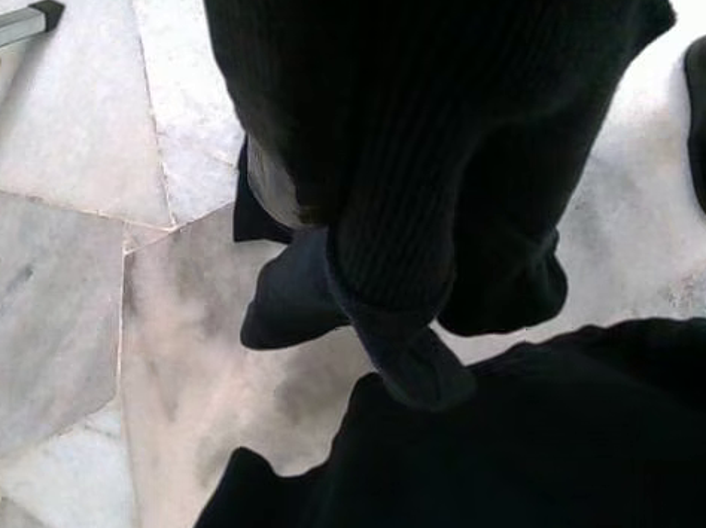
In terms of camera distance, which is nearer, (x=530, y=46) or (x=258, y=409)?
(x=530, y=46)

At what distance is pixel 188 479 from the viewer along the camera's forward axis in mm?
622

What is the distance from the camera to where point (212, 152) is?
24.17 inches

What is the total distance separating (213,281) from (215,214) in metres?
0.070

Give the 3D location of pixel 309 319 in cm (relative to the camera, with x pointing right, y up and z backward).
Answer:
(-1.2, -1.5, -15.9)

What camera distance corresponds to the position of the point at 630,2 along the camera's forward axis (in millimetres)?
74

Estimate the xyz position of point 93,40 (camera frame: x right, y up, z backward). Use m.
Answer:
(-0.276, 0.237, -0.616)

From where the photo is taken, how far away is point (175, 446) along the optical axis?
623mm

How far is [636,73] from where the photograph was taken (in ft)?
1.933

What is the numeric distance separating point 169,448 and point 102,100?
37.8cm

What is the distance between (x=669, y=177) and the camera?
1.934 feet

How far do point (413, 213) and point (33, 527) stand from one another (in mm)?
740

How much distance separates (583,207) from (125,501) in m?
0.570

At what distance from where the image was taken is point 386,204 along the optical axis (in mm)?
67

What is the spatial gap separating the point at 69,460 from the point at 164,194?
1.020ft

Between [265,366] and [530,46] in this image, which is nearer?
[530,46]

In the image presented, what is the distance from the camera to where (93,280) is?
24.60 inches

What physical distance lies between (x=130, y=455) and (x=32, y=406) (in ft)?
0.406

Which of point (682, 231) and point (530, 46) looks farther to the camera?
point (682, 231)

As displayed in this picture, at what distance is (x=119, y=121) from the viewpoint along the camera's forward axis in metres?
0.618

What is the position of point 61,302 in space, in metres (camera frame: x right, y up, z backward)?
(-0.315, -0.042, -0.629)
